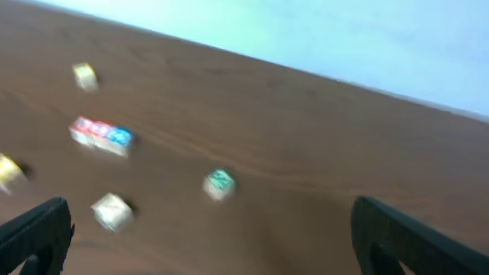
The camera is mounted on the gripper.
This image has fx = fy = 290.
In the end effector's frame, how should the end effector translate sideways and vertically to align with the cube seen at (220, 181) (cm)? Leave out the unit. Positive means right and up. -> [+1.8, -19.9]
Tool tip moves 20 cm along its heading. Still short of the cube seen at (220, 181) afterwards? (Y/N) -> Y
